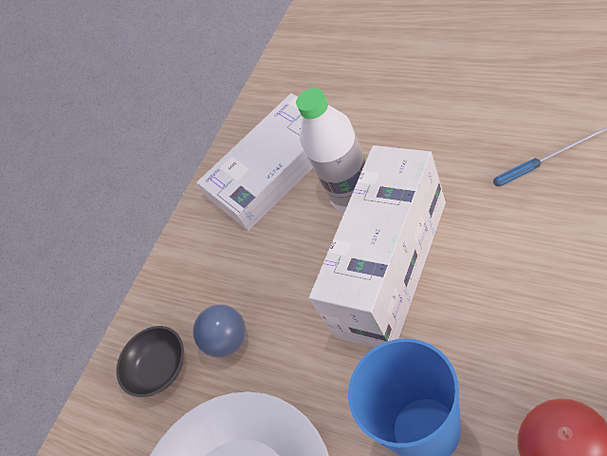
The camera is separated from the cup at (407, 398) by 63 cm.
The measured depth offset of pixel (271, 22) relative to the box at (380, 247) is 177 cm.
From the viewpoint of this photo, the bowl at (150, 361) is 77 cm away.
